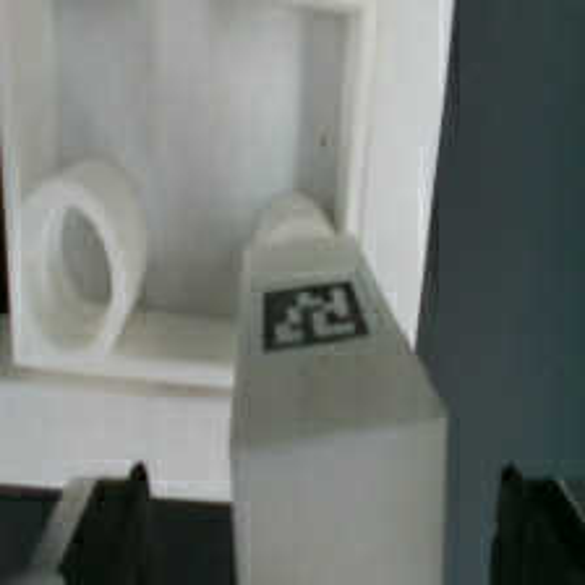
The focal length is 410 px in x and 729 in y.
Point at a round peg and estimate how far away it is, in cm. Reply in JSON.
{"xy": [92, 257], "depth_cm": 14.3}
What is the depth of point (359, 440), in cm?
5.9
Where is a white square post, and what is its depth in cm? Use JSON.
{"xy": [327, 393], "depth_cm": 6.5}
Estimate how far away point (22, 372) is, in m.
0.125
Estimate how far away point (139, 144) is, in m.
0.140
